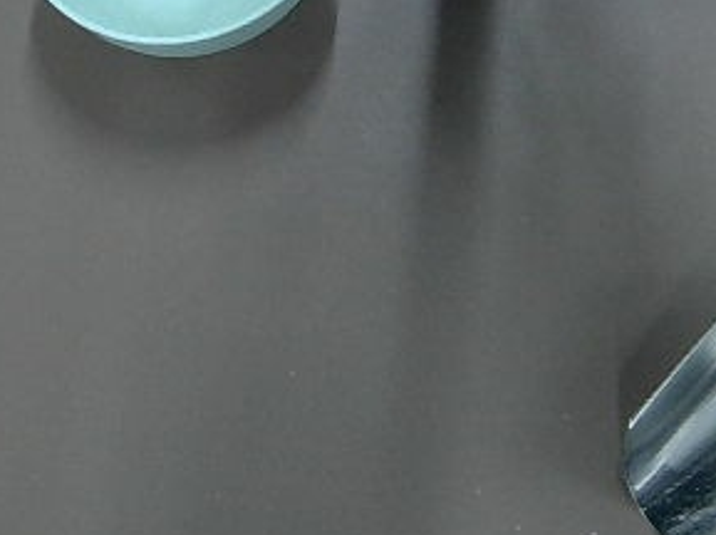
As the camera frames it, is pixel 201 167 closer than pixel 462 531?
No

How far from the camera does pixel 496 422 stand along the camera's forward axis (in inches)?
17.78

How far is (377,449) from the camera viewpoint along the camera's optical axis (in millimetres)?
452

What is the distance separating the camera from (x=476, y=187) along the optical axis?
47.2 cm

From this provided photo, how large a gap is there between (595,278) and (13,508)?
0.807 feet

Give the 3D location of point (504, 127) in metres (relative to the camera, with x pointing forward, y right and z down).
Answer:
(0.476, 0.060, -0.058)

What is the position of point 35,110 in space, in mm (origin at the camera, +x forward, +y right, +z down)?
(489, -141, -68)

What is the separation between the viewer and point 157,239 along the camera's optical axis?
0.474 m

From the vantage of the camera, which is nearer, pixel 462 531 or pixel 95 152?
pixel 462 531

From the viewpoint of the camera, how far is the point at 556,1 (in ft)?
1.598

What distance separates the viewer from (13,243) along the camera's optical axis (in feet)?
1.562

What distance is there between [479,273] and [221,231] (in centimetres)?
10.6

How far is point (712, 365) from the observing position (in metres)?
0.427

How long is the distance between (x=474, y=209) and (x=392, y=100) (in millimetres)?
58

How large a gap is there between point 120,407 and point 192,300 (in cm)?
5.1

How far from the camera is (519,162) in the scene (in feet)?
1.552

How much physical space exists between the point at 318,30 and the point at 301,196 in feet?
0.247

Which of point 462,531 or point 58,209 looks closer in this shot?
point 462,531

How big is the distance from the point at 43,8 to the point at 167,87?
71mm

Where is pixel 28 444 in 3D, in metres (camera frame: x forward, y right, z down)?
(0.458, -0.131, 0.070)

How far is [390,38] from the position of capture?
488 millimetres
